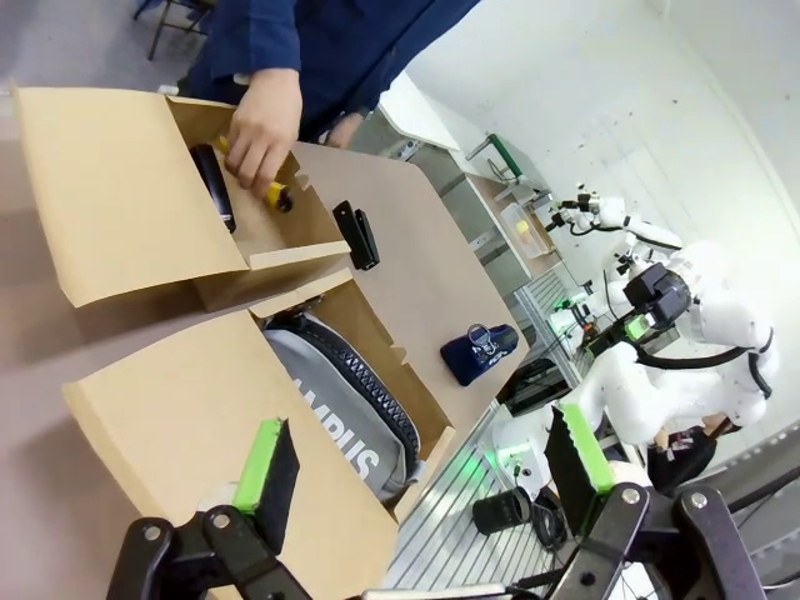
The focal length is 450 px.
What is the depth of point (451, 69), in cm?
267.1
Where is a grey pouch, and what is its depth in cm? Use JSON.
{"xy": [370, 428], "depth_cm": 40.1}
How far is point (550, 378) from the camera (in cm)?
221.1
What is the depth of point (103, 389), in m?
0.226
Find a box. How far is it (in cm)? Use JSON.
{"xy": [170, 415], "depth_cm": 25.7}
